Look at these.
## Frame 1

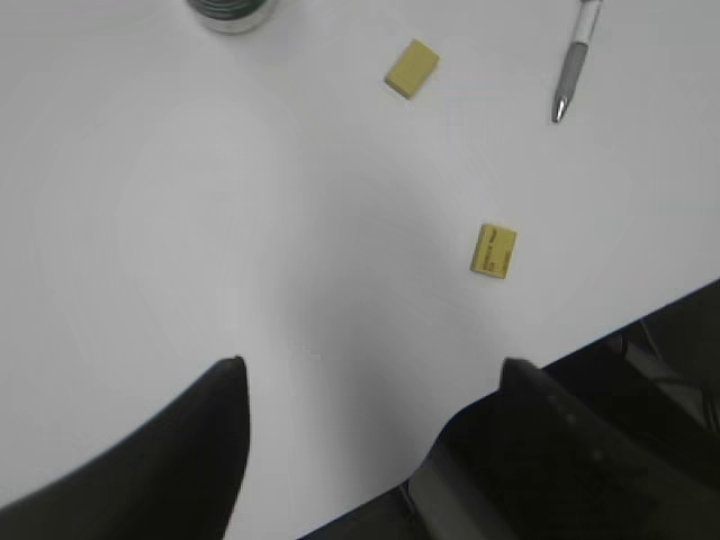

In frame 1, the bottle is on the left.
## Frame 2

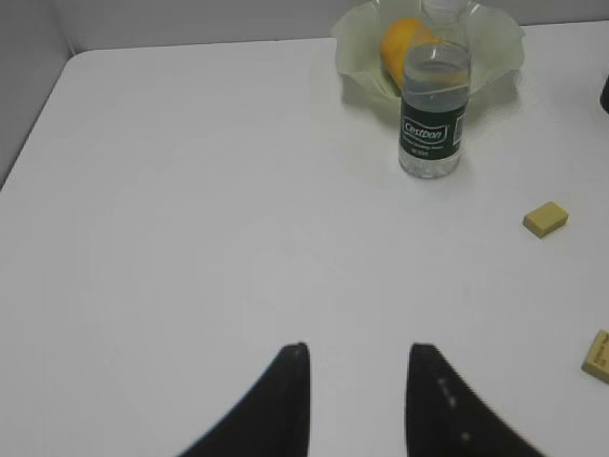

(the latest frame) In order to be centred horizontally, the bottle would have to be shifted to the left.
